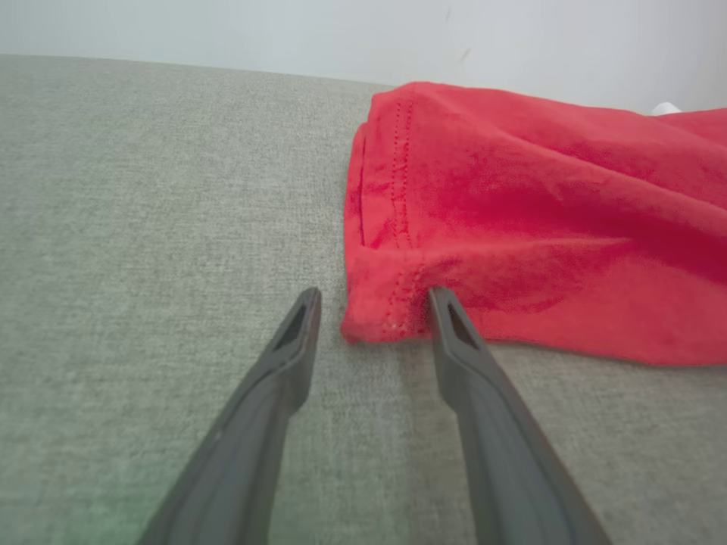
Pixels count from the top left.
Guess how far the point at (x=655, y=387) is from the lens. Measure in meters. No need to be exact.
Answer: 0.11 m
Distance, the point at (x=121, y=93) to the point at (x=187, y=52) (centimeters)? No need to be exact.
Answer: 25 cm
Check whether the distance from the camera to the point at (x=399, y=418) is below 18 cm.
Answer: yes
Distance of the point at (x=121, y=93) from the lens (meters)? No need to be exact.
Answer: 0.21 m
